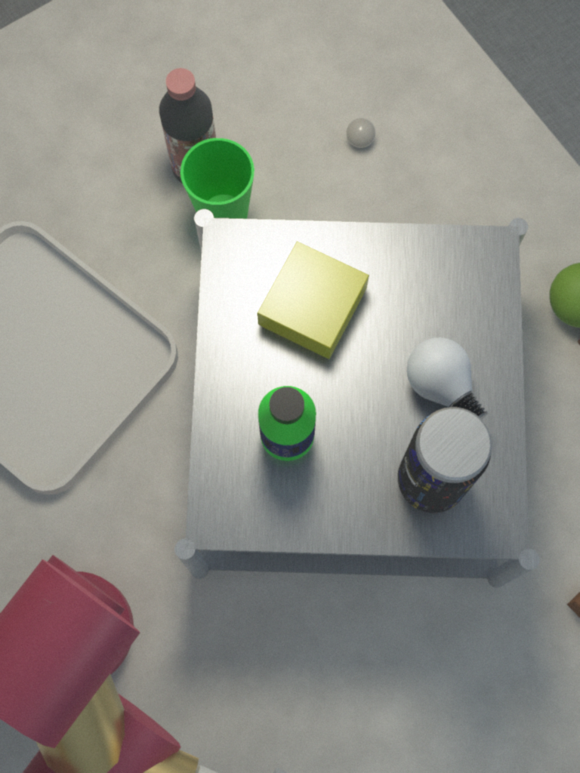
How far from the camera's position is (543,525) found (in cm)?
116.3

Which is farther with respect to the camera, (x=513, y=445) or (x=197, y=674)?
(x=197, y=674)

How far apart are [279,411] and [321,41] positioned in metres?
0.613

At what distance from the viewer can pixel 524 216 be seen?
4.151 feet

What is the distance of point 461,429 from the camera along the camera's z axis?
34.22 inches

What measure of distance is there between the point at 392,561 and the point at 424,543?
0.158 m

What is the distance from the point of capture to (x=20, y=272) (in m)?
1.243

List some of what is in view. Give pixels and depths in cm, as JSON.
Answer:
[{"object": "bottle", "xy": [287, 423], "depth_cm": 92.0}, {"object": "tray", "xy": [68, 360], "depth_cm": 121.4}]

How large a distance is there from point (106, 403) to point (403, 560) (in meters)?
0.369

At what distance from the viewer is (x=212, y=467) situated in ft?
3.323

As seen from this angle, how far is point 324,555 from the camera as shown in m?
1.146

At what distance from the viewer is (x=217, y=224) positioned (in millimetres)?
1082

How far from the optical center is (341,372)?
103.9cm

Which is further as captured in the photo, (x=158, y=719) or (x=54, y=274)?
(x=54, y=274)

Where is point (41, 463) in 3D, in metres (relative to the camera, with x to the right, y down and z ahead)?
(-0.273, 0.085, 1.180)

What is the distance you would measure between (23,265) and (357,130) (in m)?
0.418

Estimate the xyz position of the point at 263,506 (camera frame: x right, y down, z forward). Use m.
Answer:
(-0.025, 0.112, 1.002)

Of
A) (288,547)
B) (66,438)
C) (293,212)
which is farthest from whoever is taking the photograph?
(293,212)
